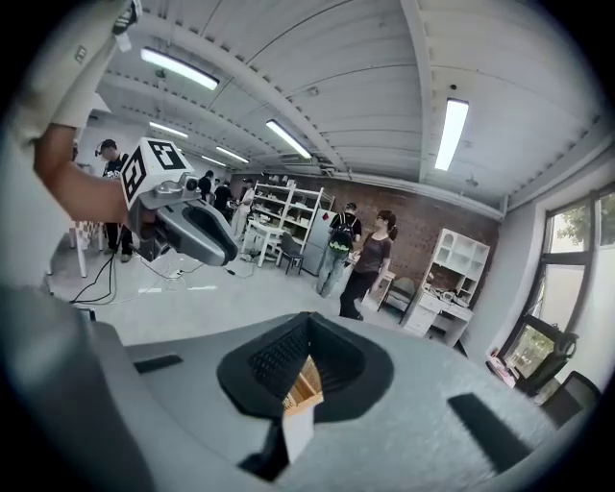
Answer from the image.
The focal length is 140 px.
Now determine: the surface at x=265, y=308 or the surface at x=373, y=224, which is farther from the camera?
the surface at x=373, y=224
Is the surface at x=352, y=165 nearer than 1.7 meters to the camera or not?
no
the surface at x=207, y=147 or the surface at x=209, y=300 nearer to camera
the surface at x=209, y=300
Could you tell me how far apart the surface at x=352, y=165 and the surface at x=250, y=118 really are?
2.6 meters
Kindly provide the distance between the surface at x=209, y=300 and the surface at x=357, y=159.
3.7 meters
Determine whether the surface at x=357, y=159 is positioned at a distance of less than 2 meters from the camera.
no
